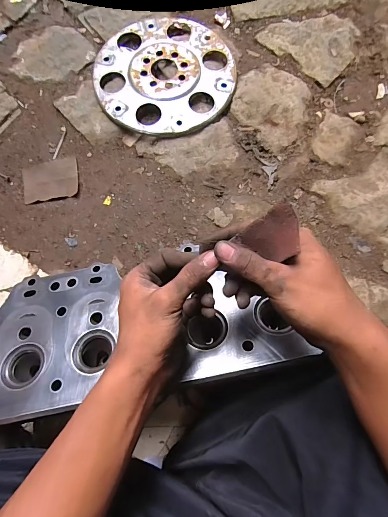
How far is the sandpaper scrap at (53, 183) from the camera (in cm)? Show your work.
Edges: (22, 184), (78, 175)
Real size ≈ 10.0 cm
Size in pixels = √((78 - 22)² + (184 - 175)²) = 57 px
Focal length ≈ 320 px
Depth = focal length · real size / size in pixels = 320 · 10.0 / 57 = 56.1 cm
